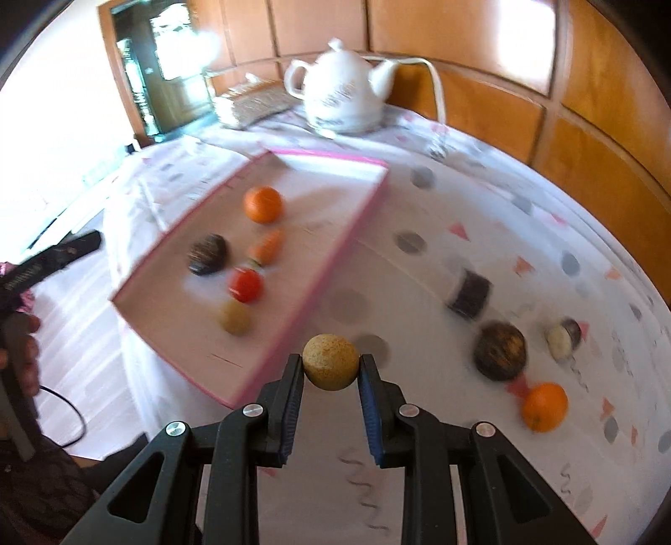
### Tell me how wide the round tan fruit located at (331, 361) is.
25 mm

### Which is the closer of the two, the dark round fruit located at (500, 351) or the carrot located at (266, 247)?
the dark round fruit

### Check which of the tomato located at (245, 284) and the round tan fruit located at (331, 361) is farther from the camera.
the tomato

